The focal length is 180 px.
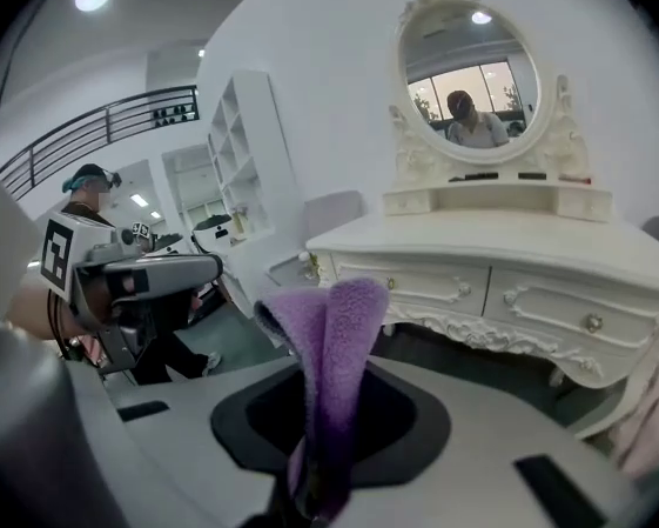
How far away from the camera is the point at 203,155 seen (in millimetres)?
2752

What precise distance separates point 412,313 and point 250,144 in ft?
3.98

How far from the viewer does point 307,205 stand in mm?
1135

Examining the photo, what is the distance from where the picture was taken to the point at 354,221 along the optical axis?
0.68 meters

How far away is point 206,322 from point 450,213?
2.37 meters

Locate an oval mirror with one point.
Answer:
[471,79]

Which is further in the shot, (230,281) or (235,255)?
(230,281)

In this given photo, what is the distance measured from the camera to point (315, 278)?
105.8 cm

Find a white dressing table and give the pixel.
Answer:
[504,291]

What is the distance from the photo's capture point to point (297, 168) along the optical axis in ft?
3.56

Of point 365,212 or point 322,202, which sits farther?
point 322,202

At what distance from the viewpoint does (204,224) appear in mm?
1950

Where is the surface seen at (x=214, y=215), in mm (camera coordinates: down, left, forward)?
(-625, 1471, 2015)

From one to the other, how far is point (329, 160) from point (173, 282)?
962 millimetres

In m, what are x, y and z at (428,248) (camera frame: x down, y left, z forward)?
(-0.028, -0.176, 0.292)

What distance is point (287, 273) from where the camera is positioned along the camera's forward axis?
1170mm

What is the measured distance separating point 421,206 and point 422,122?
0.997 feet

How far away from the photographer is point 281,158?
3.470ft

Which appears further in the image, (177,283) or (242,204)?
(242,204)
